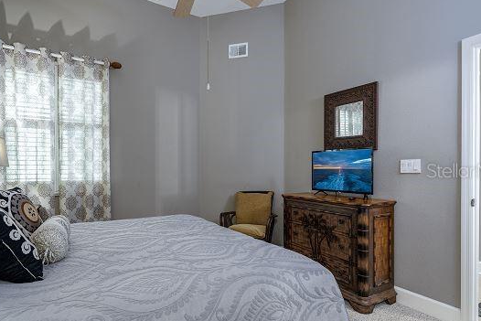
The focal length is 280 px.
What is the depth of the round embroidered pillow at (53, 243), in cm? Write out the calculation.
Endpoints: (51, 216), (51, 263)
Actual size ≈ 21.6 cm
Apparent size = 263 - 216 = 47 px
Distance from the camera = focal length × actual size / apparent size = 280 × 21.6 / 47 = 128.7 cm
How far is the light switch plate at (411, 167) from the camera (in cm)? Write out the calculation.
Endpoints: (399, 166), (421, 166)
Actual size ≈ 18.3 cm
Apparent size = 421 - 399 = 22 px
Distance from the camera = focal length × actual size / apparent size = 280 × 18.3 / 22 = 232.9 cm
